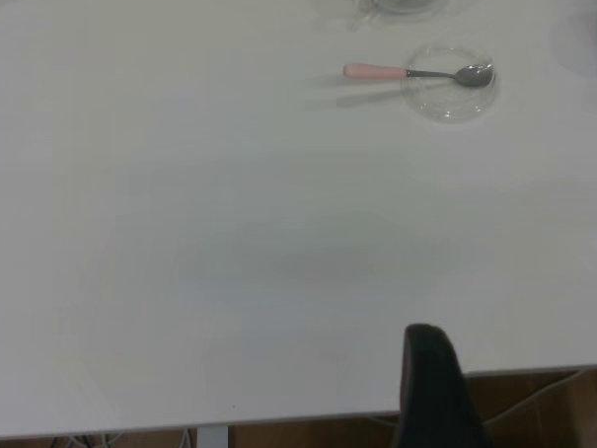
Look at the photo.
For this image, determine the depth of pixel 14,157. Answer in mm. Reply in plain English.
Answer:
The estimated depth of pixel 14,157 from the camera is 554 mm.
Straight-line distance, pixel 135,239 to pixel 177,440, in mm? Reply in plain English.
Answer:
The real-world distance between pixel 135,239 and pixel 177,440 is approximately 780 mm.
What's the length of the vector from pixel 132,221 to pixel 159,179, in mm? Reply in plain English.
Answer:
The distance from pixel 132,221 to pixel 159,179 is 45 mm.
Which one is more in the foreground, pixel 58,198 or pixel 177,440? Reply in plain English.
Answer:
Comparing how far pixel 58,198 and pixel 177,440 are from the camera, the nearer is pixel 58,198.
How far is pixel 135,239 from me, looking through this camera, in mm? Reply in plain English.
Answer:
The camera sees pixel 135,239 at a depth of 512 mm.
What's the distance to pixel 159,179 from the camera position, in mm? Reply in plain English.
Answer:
Along the camera's viewing axis, pixel 159,179 is 537 mm out.
